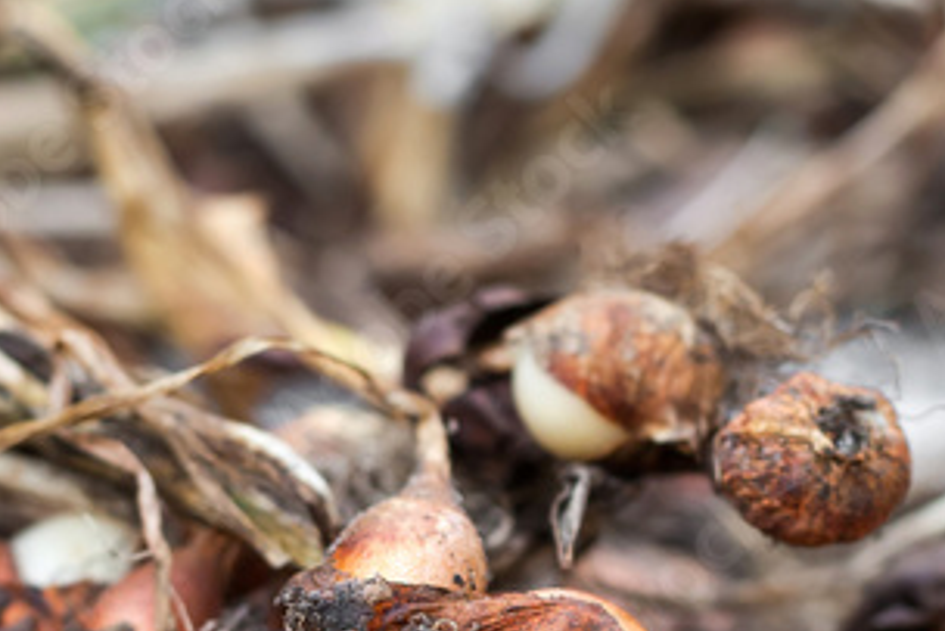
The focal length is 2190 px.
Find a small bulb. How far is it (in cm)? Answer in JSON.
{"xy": [613, 374], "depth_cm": 27.9}
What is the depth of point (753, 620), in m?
0.347
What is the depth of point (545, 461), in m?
0.293
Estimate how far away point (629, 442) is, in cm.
28.5
